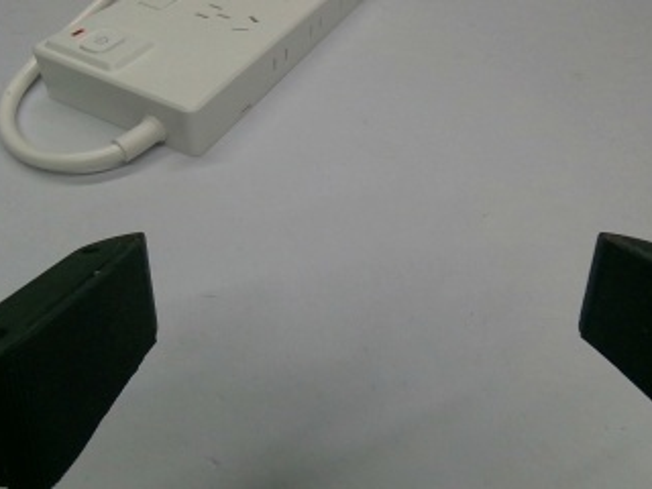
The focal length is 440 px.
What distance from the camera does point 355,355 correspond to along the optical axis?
5.88 inches

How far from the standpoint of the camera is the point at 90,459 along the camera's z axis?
12.3 centimetres

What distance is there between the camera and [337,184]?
0.198 m

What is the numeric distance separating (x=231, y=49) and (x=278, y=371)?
155 millimetres

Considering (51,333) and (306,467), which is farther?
(306,467)

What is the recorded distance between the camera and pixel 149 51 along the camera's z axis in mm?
206

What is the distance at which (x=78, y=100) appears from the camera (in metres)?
0.206

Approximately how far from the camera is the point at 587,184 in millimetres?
218

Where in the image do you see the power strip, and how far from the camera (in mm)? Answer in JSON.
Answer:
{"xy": [182, 53], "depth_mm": 207}

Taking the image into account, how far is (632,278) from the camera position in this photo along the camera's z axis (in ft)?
0.253

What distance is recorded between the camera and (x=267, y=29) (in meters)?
0.230

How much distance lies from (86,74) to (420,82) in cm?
17.4

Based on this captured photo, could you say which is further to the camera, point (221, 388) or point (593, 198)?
point (593, 198)

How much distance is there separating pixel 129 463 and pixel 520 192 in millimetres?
191

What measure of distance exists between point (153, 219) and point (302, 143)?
7.8cm

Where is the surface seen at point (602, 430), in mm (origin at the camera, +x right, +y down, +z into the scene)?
(91, 62, 142)

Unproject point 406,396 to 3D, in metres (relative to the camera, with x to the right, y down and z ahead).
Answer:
(0.026, 0.049, 0.143)

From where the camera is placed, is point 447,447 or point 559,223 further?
point 559,223
